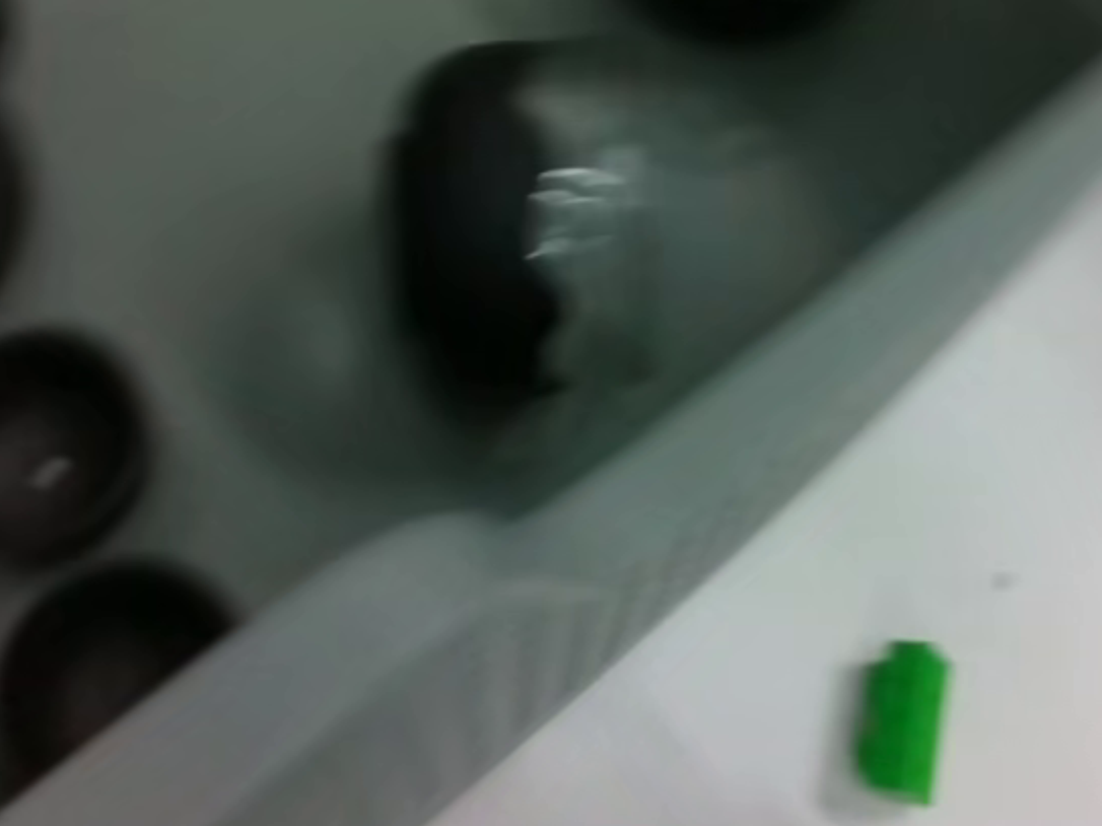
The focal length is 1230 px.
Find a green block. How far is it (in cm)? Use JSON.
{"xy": [898, 743], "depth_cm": 26.7}
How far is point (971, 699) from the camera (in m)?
0.28
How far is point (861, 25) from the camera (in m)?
0.34
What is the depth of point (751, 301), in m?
0.31
